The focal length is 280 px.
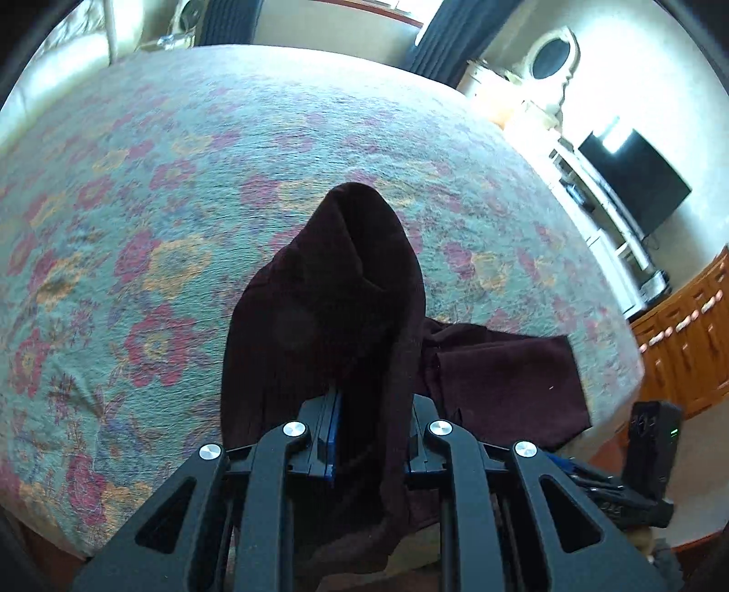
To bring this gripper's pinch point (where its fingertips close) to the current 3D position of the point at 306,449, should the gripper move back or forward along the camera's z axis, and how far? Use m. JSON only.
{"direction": "back", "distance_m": 0.058}

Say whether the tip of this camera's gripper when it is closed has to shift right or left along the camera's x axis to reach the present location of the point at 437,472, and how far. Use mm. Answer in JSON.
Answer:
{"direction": "right", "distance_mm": 20}

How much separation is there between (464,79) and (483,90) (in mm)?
429

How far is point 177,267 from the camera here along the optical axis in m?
0.23

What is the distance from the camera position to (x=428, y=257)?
35.4 cm

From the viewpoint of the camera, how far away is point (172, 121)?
34.6 centimetres

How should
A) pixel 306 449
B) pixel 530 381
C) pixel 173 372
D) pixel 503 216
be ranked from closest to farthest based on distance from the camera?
pixel 306 449 < pixel 173 372 < pixel 530 381 < pixel 503 216

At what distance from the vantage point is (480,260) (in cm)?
39.1

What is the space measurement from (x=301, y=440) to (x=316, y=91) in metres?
0.77

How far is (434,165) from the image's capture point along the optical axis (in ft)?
1.65

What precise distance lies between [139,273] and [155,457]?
0.18 m

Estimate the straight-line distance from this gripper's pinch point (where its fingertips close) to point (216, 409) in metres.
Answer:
0.14

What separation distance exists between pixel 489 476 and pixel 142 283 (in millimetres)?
303

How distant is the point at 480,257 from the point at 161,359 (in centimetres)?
42.3

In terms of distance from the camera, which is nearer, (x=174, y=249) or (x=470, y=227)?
(x=174, y=249)

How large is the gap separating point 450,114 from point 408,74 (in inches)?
21.63

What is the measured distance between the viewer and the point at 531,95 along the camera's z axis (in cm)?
157.1

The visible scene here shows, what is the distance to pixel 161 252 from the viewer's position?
0.763 ft

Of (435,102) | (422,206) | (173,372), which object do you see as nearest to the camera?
(173,372)

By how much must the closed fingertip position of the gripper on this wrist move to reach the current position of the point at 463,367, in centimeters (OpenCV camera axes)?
(10.0, 3.0, 13.6)

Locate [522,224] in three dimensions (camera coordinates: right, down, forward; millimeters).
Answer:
(337, -172, 515)

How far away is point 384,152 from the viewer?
46.7cm

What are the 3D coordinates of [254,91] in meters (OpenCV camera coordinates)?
(-0.263, -0.504, 0.479)

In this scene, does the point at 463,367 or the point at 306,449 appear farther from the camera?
the point at 463,367

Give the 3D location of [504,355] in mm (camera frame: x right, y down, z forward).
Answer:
(162, 60, 294)

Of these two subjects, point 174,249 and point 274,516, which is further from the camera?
point 174,249

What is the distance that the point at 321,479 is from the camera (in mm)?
62
